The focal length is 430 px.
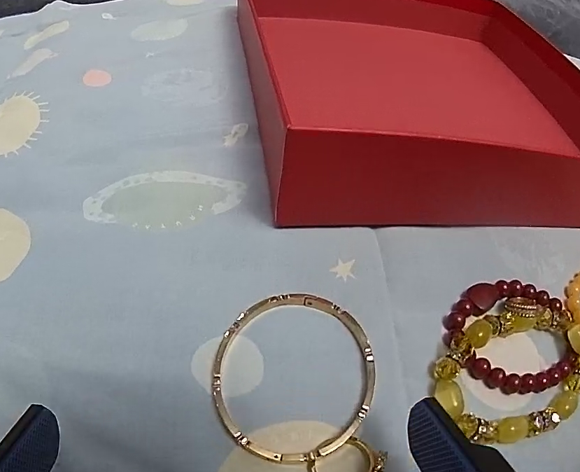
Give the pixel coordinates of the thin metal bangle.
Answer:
[296,380]

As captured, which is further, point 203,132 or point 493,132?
point 493,132

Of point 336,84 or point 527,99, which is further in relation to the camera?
point 527,99

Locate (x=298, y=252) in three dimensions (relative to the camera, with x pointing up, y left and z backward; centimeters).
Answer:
(-0.7, -0.3, -17.4)

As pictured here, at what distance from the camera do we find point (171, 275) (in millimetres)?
159

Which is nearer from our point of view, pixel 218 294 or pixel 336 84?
pixel 218 294

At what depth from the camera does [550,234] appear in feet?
0.659

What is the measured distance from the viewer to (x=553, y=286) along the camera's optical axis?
18.0 cm

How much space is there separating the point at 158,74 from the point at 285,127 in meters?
0.153

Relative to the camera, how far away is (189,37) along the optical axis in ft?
0.976

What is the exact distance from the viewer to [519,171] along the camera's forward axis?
0.168 m

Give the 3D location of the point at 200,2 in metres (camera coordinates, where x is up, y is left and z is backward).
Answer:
(0.219, 0.075, -0.353)

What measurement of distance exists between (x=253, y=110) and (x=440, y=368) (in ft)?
0.548

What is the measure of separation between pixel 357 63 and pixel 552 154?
0.550 feet

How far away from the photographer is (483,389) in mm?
144

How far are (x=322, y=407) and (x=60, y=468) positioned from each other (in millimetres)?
88

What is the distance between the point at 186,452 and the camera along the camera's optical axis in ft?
0.385

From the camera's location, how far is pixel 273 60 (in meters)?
0.277
